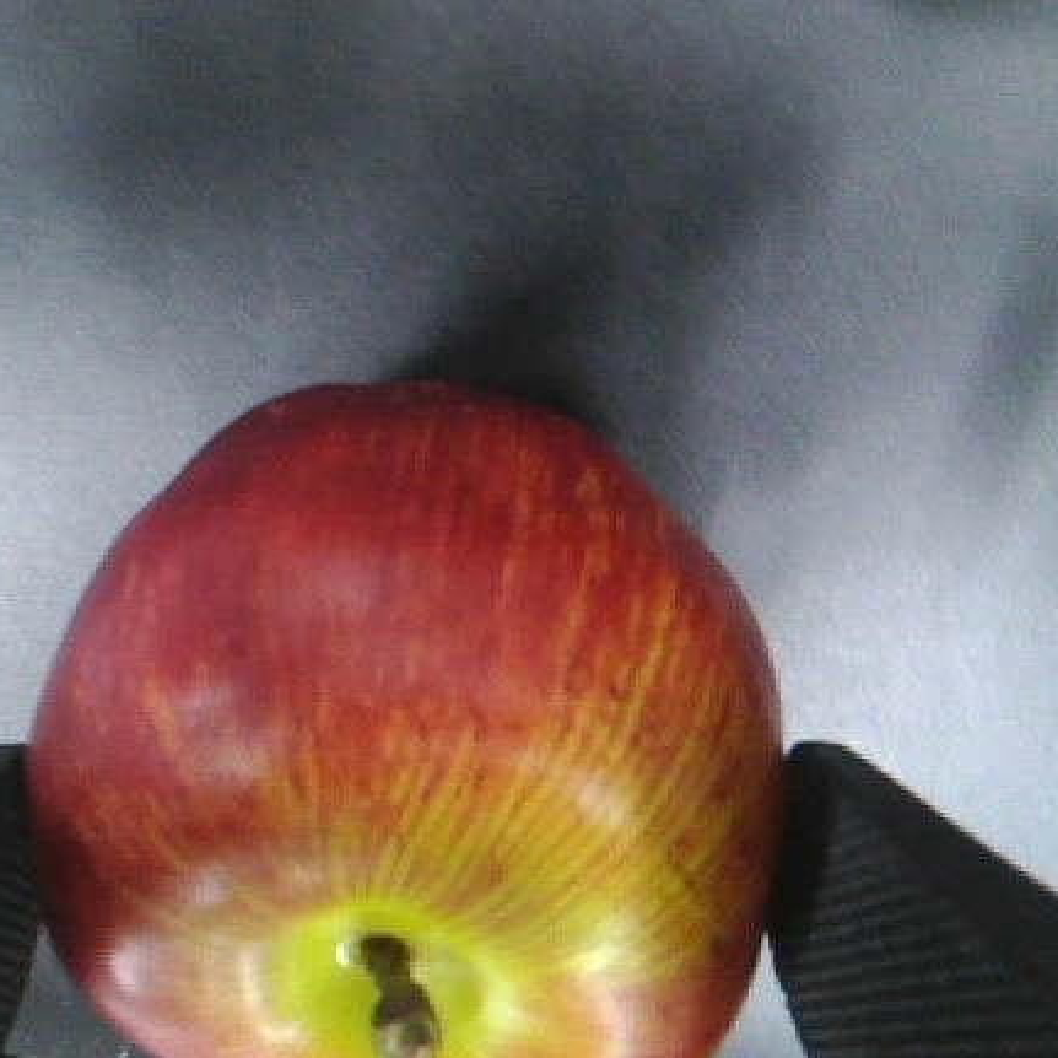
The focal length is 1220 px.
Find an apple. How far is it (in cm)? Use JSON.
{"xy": [406, 742], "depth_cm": 9.5}
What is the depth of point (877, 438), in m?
0.154
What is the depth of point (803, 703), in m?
0.169
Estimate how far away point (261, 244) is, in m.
0.161
